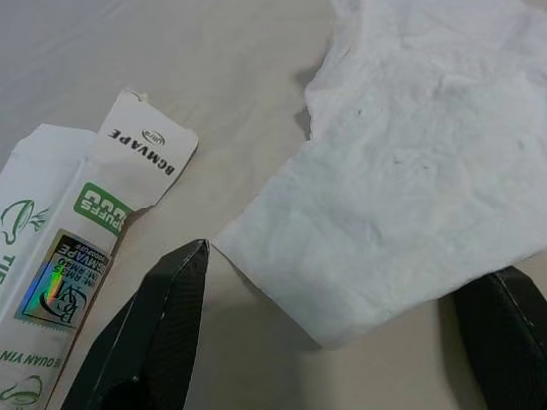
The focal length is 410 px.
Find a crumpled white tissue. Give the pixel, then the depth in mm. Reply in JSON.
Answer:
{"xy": [446, 154], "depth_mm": 105}

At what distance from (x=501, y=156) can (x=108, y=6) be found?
0.693 feet

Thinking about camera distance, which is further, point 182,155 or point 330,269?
point 182,155

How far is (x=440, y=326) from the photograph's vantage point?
0.313ft

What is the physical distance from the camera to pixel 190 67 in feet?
0.573

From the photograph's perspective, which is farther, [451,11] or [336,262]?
[451,11]

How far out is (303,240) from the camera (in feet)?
0.367

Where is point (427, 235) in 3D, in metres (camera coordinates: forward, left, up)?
(0.097, -0.037, -0.007)

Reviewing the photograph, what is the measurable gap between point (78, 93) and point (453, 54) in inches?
6.22

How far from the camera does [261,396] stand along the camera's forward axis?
0.335ft

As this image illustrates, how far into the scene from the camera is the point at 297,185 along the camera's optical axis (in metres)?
0.123

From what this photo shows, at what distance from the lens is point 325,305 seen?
0.336 feet

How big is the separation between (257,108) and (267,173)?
3.1cm

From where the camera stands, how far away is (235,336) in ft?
0.360

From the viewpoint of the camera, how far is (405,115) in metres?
0.118

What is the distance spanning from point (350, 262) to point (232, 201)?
0.046 meters

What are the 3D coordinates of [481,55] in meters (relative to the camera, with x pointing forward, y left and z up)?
(0.125, -0.065, 0.047)

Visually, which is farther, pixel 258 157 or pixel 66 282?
pixel 258 157
